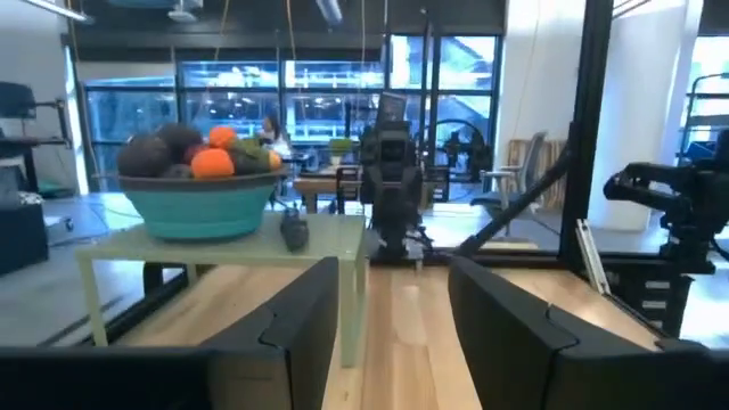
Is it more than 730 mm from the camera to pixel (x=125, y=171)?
No
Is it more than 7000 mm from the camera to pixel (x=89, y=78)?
No
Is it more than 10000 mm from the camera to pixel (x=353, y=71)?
No
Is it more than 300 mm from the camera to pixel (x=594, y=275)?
Yes
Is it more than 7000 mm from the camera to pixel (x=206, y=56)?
No
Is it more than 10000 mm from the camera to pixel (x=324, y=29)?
No
